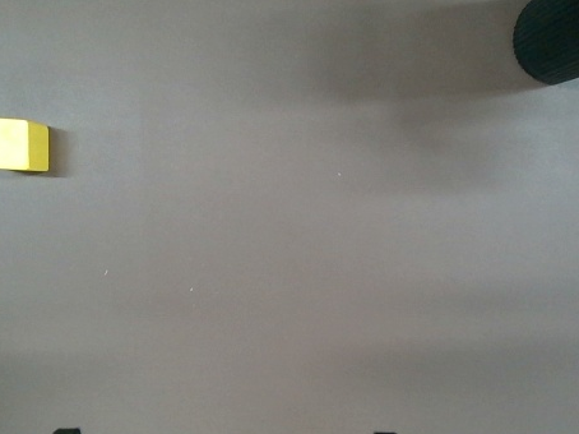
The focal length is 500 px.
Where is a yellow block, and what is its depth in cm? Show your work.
Pixel: (14, 144)
Edge pixels: (14, 118), (14, 170)
Apparent size = 170 - 118 = 52 px
Physical size: about 5.1 cm
Depth = focal length * physical size / apparent size = 500 * 5.1 / 52 = 49.0 cm
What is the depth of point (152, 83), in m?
0.523
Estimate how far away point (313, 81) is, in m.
0.520
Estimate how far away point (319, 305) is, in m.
0.555
